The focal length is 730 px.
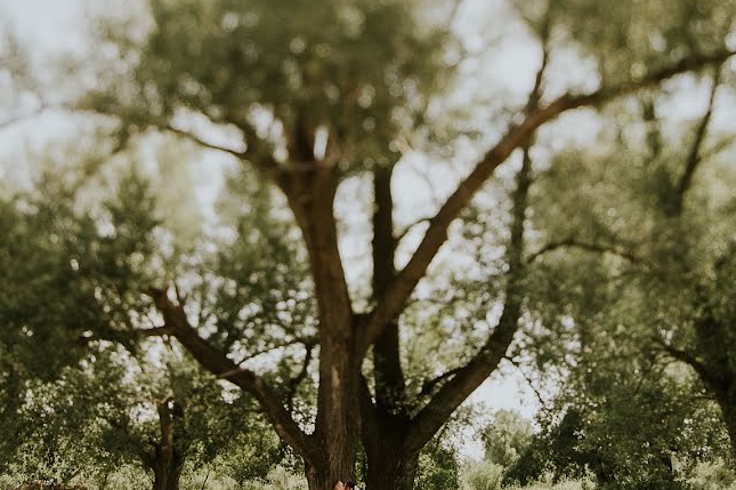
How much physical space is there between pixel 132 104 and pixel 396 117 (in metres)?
4.16

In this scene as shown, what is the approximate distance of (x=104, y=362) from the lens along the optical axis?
1490 cm

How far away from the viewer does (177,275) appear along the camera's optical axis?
573 inches

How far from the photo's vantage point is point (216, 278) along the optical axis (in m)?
15.3

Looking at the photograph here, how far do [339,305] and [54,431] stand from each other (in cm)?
1352

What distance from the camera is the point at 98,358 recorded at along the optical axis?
1485 centimetres

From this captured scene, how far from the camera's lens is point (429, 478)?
29919mm

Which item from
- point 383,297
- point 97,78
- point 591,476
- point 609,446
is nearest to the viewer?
point 97,78

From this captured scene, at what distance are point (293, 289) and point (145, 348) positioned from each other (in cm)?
360

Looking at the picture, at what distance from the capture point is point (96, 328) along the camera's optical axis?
13.8 meters

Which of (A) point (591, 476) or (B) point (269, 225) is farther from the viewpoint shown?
(A) point (591, 476)

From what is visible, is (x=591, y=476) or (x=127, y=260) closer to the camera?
(x=127, y=260)

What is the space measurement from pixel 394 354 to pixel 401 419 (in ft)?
4.99

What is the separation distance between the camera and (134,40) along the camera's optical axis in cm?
1208

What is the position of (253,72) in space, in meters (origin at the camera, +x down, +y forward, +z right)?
(-2.29, 9.73, -1.52)

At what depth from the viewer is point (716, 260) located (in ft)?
49.3

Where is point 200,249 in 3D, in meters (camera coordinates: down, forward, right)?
(0.10, 14.91, -3.43)

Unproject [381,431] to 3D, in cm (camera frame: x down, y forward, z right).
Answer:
(431, 1690, 31)

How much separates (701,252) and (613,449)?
10136mm

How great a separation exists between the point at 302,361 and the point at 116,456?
1753cm

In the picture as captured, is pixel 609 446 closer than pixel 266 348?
No

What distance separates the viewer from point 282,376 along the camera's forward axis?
59.6 feet

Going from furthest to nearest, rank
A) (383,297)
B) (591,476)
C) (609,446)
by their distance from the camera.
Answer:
(591,476)
(609,446)
(383,297)
